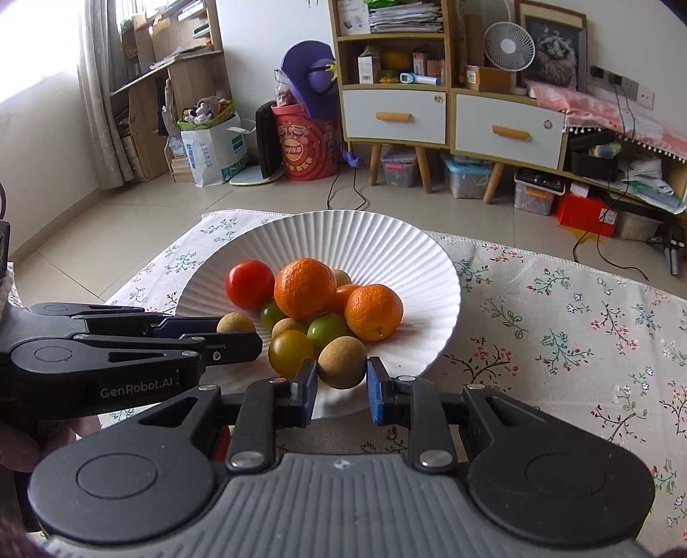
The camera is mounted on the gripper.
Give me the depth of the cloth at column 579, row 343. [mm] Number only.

200

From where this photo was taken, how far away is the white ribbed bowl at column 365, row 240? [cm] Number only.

27.6

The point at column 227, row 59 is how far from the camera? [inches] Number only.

49.4

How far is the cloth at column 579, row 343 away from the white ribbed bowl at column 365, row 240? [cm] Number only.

20.4

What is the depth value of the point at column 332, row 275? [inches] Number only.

8.0

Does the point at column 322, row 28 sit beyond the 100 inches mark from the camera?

no

